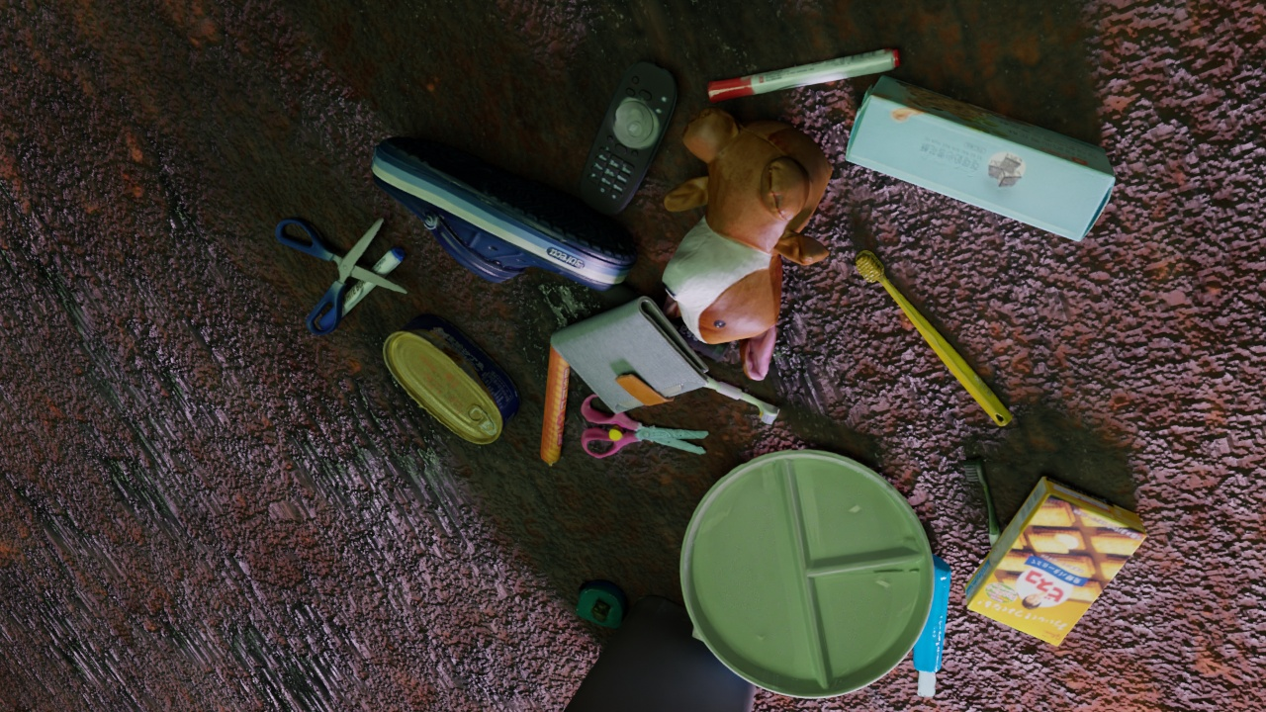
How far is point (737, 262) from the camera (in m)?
0.655
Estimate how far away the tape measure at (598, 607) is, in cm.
101.7
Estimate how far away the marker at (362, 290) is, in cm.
93.6
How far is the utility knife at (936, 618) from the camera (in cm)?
88.2
